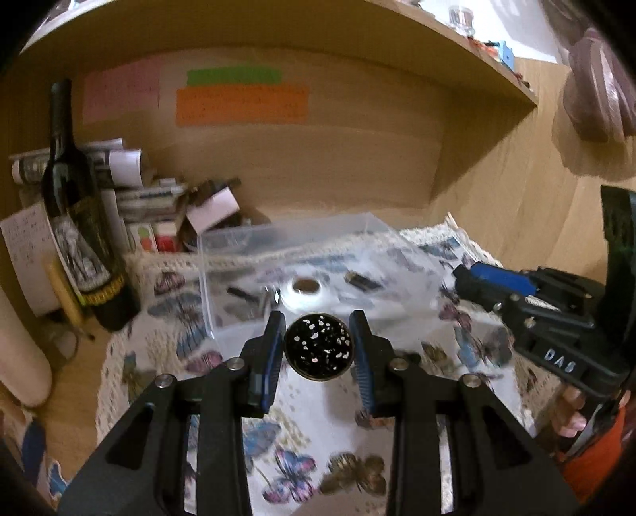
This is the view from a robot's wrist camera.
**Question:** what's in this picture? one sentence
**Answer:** A black two-fingered gripper holds a round, dark, white-speckled item over a butterfly-print cloth, with a clear plastic bin of small items, a dark bottle, a stack of papers and a second gripper held by a hand around it.

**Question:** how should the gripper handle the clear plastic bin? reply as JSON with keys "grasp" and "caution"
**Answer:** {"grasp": "pinch one side wall near the rim, or use two grippers on opposite sides", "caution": "keep it level so the loose items inside don't slide or spill, and don't squeeze hard since the plastic may flex"}

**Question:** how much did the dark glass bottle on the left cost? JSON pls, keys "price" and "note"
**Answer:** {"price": null, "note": "can't tell from the photo, no price is readable on the bottle"}

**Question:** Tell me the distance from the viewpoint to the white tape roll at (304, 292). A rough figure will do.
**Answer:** 26 cm

